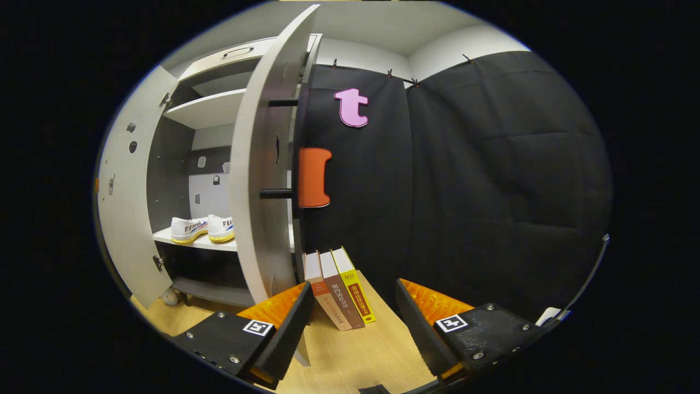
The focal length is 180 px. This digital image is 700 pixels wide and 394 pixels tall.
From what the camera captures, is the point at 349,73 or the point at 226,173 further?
the point at 349,73

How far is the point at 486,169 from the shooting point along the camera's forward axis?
2.036ft

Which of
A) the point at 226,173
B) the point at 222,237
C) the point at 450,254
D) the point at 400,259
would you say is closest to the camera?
the point at 222,237

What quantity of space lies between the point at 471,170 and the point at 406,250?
0.66 metres

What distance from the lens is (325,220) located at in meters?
0.94

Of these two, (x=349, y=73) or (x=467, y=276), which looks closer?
(x=467, y=276)

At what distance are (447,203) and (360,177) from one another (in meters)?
0.49

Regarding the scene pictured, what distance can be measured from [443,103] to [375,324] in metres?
1.25

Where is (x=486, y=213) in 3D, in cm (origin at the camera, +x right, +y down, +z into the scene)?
(62.9, 6.5, 62.6)

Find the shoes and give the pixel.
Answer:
[201,229]

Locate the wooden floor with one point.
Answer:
(355,350)

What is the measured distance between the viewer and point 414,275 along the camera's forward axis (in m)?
0.95

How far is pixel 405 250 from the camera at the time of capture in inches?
39.73

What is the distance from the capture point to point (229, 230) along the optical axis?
0.39 meters

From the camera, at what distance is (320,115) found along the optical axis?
87.7 cm

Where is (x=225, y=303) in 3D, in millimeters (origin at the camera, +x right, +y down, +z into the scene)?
(-374, 343, 322)

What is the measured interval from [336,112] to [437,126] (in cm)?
59.9

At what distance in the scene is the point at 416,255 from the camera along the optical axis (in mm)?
960

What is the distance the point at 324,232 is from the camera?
0.95 meters
